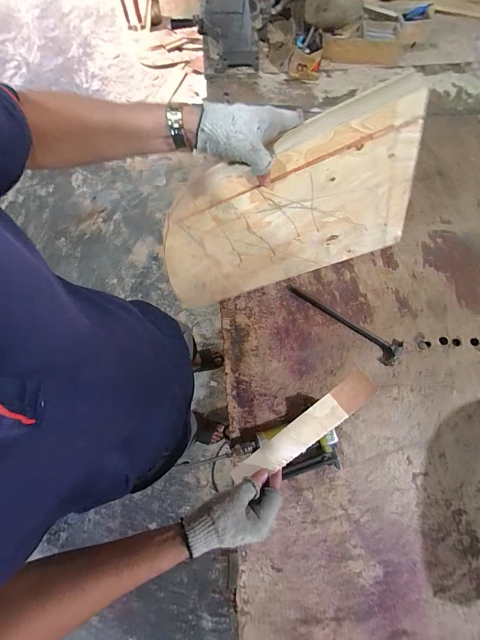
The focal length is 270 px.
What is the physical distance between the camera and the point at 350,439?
0.593m

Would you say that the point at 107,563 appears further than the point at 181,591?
No

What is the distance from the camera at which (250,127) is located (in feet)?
1.128

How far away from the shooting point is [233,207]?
440 mm

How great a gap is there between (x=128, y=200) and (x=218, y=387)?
125.3cm

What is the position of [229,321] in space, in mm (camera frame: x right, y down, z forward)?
(-26, 3, 681)

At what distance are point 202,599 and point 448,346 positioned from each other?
4.266 feet

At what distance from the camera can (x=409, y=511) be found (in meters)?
0.549

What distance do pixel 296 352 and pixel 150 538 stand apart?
0.440 meters

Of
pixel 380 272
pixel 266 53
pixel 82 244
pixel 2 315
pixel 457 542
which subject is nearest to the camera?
pixel 2 315

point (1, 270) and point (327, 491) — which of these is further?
point (327, 491)

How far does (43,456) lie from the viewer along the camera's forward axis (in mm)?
193

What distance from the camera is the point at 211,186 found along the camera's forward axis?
412 mm

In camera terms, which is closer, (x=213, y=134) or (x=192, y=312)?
(x=213, y=134)

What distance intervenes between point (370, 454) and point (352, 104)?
62.6cm

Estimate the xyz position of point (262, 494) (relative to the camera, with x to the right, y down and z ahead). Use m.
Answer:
(0.033, 0.256, 0.400)

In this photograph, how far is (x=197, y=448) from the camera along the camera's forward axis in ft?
4.103

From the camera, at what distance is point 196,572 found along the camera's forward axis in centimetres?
111.3

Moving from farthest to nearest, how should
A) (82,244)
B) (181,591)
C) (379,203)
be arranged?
(82,244), (181,591), (379,203)

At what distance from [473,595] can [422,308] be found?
57.2 cm

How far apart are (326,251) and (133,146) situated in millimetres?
383

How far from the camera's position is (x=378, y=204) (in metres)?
0.457

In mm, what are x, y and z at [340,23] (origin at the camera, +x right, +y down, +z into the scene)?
(336, -989, 907)
